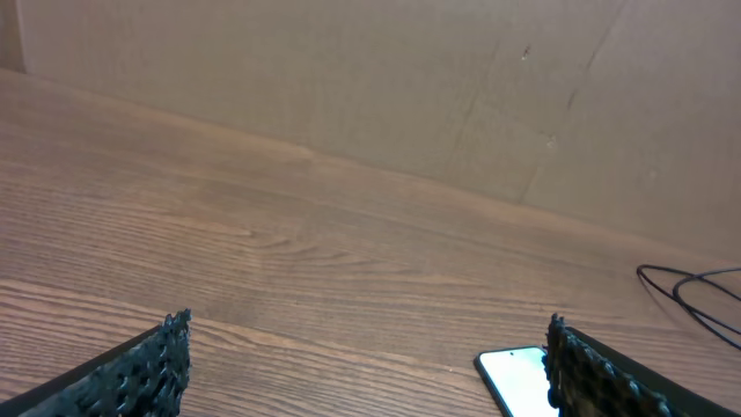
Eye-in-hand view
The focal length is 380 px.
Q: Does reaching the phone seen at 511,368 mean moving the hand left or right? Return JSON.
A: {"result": "right"}
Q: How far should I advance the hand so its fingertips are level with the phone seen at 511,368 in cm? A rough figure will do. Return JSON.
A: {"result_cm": 16}
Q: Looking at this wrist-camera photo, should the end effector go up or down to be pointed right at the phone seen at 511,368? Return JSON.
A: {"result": "down"}
